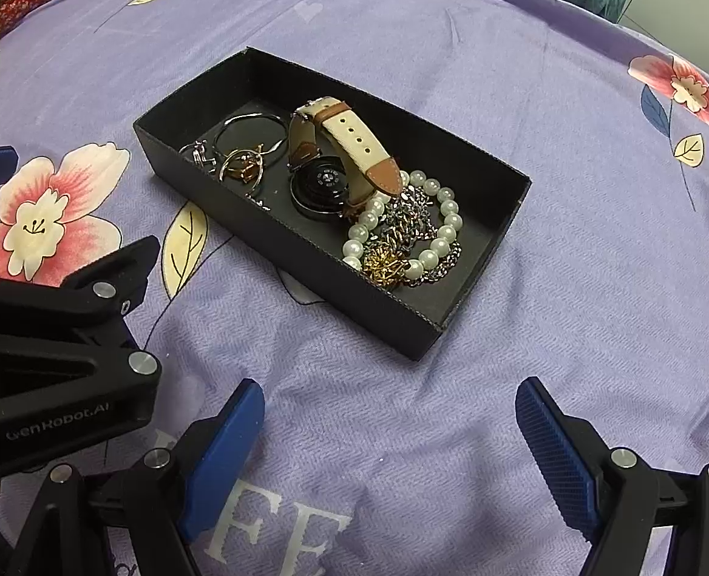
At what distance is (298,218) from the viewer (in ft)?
0.641

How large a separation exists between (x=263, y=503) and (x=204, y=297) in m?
0.099

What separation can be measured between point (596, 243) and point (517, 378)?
106 mm

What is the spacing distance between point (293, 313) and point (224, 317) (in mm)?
33

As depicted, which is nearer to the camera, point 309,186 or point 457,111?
point 309,186

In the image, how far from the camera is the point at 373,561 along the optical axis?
0.398 ft

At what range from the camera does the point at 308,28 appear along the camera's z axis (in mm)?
277

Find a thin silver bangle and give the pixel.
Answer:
(249, 127)

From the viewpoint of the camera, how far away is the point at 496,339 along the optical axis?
0.164 metres

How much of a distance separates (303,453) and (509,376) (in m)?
0.097

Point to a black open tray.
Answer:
(291, 249)

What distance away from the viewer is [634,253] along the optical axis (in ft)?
0.617

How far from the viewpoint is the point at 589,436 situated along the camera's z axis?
0.238 ft

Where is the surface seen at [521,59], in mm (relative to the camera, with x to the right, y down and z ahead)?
(150, -211, 272)

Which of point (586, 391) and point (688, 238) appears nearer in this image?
point (586, 391)

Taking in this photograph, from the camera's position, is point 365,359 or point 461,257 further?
point 461,257

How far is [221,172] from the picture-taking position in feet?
0.655

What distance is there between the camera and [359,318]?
163 millimetres

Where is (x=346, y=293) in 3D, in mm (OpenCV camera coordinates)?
(-3, 2, 152)
